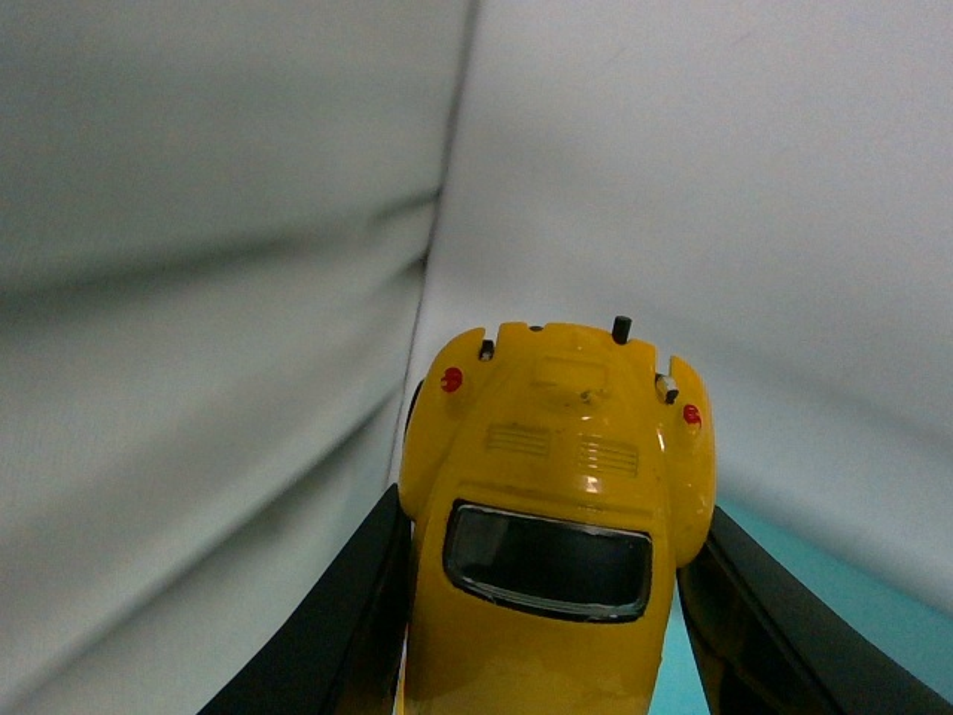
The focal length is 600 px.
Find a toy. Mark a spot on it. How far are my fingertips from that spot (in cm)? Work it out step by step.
Where the fingertips would meet: at (528, 491), depth ~ 10.2 cm
Toy: at (557, 475), depth ~ 7.1 cm
Ahead = object depth - fingertip depth = 7.1 - 10.2 = -3.1 cm
Right of the fingertips ~ 0.1 cm
Down from the fingertips ~ -0.8 cm
Straight-line distance = sqrt(ahead**2 + right**2 + down**2) = sqrt((-3.1)**2 + 0.1**2 + (-0.8)**2) = 3.2 cm
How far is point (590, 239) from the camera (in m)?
0.285
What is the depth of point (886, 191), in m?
0.227
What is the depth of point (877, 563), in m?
0.272
